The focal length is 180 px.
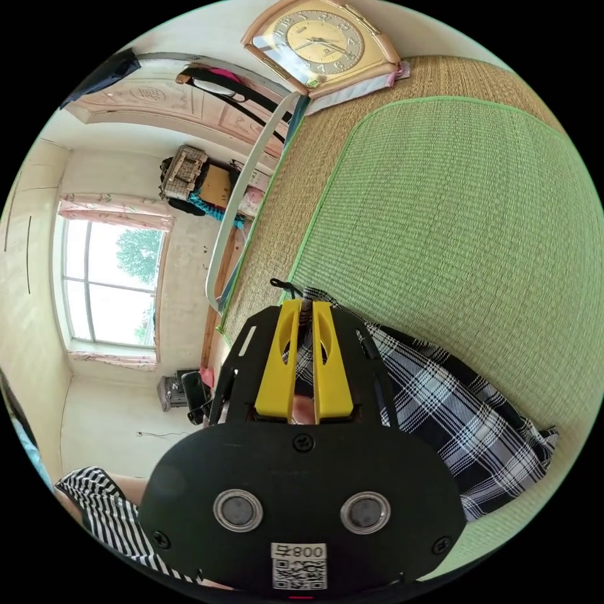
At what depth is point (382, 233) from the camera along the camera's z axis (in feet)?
0.68

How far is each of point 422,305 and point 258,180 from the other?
1.81 metres

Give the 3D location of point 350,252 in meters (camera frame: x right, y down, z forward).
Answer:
(0.063, -0.078, 0.244)

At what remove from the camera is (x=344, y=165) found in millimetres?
261

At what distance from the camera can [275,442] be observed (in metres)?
0.04

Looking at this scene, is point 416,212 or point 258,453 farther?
point 416,212

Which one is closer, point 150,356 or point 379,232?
point 379,232

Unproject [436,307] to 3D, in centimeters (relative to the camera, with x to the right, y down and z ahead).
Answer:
(13.4, 0.1, 15.5)

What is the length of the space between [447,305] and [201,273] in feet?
9.14

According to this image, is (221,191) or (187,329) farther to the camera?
(187,329)

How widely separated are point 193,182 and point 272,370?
6.145 ft

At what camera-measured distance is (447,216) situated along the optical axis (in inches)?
5.66

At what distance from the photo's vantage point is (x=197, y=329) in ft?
8.68

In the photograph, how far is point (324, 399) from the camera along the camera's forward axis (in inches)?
2.49

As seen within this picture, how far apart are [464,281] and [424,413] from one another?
13.5 centimetres

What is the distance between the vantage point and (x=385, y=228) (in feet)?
0.67

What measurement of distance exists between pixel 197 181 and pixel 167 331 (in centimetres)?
229.6

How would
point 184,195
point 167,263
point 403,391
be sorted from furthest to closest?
point 167,263 → point 184,195 → point 403,391

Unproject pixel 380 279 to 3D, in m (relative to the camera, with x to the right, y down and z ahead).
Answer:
(0.092, -0.034, 0.207)

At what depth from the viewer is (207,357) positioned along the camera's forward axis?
9.551ft

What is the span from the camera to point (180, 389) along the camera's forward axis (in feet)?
7.97

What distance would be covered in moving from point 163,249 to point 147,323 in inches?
52.09

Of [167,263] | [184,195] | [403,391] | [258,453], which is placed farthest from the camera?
[167,263]
